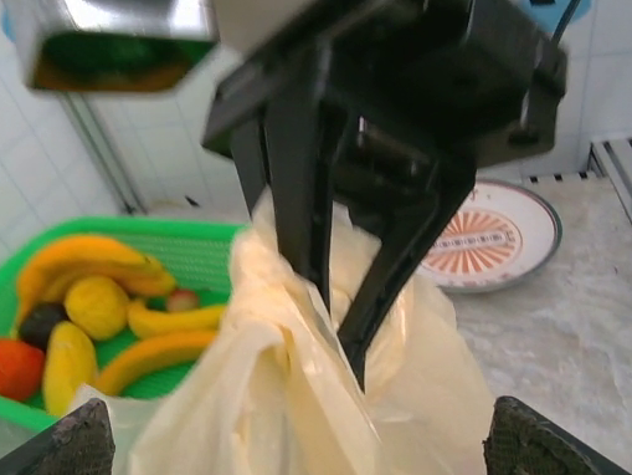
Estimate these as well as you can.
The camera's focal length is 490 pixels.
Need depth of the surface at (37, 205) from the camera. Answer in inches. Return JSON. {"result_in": 26.7}
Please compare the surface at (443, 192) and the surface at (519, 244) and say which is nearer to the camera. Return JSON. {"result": "surface at (443, 192)"}
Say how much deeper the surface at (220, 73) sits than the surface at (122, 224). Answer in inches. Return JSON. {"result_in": 4.6}
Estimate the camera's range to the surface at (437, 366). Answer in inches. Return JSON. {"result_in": 6.6}
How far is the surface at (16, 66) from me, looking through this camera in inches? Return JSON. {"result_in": 26.1}
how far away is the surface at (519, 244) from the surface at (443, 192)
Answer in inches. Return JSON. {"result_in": 17.2}
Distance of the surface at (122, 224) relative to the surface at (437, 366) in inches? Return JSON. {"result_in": 19.9}
